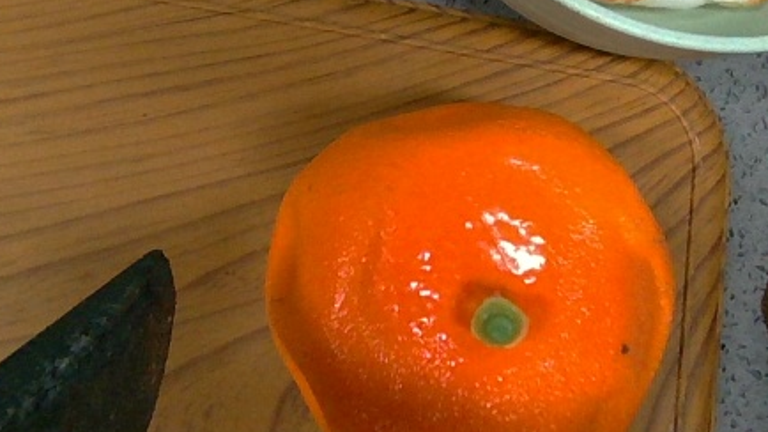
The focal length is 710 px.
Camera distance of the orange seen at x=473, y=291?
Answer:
Roughly 10.5 cm.
